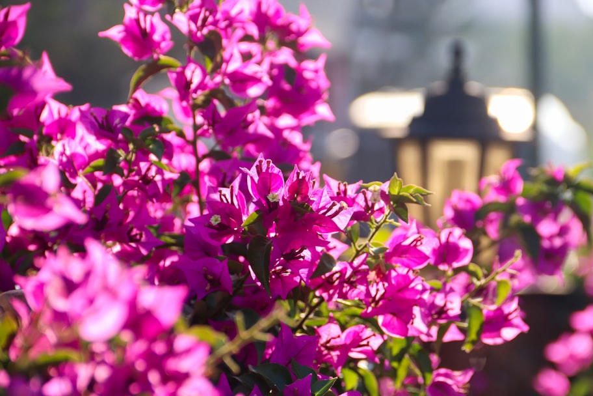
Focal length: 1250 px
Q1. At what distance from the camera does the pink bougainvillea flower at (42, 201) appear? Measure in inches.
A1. Looks like 32.8 in.

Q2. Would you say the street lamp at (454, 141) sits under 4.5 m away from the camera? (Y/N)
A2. Y

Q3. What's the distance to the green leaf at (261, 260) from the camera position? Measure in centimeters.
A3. Looks like 93.8 cm.

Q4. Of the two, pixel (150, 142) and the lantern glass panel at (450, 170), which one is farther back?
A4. Farther: the lantern glass panel at (450, 170)

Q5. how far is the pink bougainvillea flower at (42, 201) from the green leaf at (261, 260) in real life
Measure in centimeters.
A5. The distance is about 17.9 cm.

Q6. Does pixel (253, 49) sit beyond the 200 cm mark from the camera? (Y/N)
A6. N

